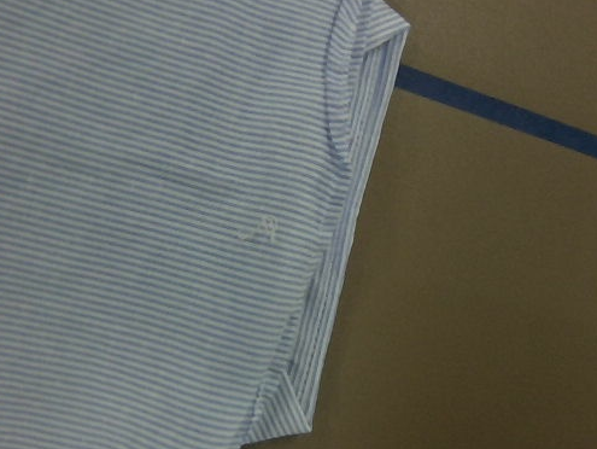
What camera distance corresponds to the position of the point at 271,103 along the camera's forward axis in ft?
0.688

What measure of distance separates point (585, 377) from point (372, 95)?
16.3 centimetres

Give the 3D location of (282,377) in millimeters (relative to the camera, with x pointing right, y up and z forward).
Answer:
(-6, -59, 214)

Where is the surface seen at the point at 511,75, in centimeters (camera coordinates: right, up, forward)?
(9.3, 6.5, 23.9)

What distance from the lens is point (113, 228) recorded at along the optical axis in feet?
0.654

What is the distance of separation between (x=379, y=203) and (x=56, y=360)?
0.132 m

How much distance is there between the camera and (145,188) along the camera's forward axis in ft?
0.658

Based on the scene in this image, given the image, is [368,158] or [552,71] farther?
[552,71]

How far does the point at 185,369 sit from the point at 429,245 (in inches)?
4.31

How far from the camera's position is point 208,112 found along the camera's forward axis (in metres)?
0.207

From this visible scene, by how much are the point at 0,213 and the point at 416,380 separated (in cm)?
16.9

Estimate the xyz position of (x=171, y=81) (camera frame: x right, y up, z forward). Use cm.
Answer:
(-4.5, 5.1, 20.4)

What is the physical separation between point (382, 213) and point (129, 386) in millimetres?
116

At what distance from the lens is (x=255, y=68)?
0.208 metres

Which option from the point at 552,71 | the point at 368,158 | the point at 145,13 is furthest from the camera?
the point at 552,71

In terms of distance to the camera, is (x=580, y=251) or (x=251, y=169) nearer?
(x=251, y=169)

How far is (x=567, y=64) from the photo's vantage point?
0.245 metres

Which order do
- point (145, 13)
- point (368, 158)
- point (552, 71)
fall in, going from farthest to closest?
point (552, 71) → point (368, 158) → point (145, 13)

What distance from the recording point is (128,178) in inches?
7.85

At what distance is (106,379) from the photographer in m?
0.200

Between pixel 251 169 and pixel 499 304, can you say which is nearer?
pixel 251 169

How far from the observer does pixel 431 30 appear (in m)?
0.228

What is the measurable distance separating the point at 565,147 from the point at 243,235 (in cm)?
15.1
